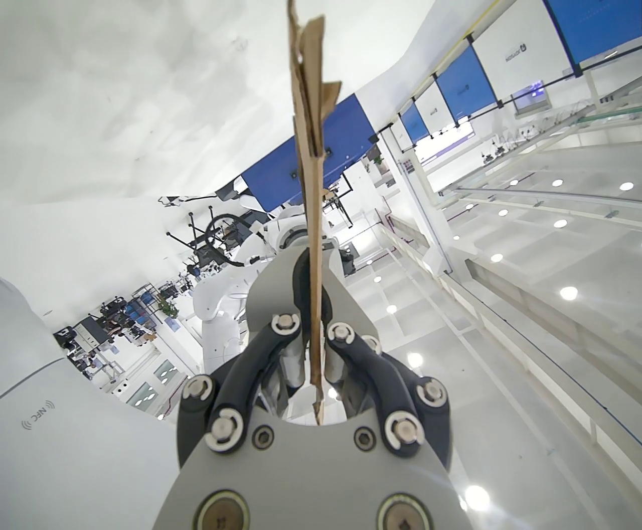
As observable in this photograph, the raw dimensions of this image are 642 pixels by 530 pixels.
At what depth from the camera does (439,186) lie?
6.800 meters

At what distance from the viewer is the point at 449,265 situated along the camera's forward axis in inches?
258.88

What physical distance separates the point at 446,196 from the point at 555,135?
8.907 ft

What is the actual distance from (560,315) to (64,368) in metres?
6.101

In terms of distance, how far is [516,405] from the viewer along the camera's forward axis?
3.815 meters

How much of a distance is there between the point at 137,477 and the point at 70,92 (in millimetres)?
416

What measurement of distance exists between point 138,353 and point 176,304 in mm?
1645

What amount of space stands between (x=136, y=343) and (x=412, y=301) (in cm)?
779.6

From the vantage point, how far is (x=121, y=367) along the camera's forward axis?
237.32 inches

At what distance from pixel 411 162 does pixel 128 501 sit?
23.493 feet

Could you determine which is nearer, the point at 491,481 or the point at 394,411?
the point at 394,411

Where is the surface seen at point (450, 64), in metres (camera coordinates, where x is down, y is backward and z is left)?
(-3.276, -3.564, -2.178)

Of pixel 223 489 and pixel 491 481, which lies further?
pixel 491 481

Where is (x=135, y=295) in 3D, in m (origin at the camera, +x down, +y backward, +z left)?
(0.627, -6.099, 4.616)

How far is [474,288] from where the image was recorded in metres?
6.182

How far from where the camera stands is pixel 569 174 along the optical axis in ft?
16.449

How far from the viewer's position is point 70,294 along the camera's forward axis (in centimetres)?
322.6

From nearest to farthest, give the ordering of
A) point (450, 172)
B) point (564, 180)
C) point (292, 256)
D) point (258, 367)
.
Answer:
1. point (258, 367)
2. point (292, 256)
3. point (564, 180)
4. point (450, 172)

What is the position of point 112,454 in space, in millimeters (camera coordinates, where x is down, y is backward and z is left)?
(230, -278, 253)

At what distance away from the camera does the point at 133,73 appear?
0.605ft

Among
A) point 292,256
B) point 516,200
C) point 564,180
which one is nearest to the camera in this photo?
point 292,256

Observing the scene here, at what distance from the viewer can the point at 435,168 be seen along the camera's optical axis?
6337 mm

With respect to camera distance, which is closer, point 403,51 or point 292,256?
point 292,256
